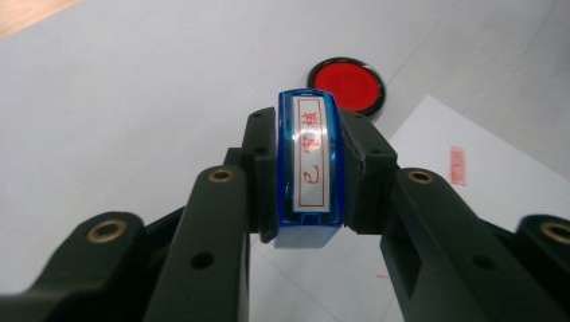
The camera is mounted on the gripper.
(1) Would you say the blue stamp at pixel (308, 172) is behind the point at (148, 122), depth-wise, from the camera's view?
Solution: nope
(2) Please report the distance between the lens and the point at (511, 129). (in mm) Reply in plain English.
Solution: In camera coordinates, the point at (511, 129) has a depth of 257 millimeters.
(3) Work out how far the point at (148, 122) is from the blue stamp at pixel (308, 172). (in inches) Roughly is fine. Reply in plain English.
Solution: Going straight from the point at (148, 122) to the blue stamp at pixel (308, 172) covers 7 inches.
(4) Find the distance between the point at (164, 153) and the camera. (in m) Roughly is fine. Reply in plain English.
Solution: Seen from the camera, the point at (164, 153) lies at a depth of 0.22 meters.
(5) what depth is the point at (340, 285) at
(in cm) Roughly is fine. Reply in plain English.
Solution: The estimated depth of the point at (340, 285) from the camera is 19 centimeters.
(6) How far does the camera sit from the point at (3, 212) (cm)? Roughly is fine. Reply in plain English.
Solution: The distance from the camera to the point at (3, 212) is 19 centimeters.
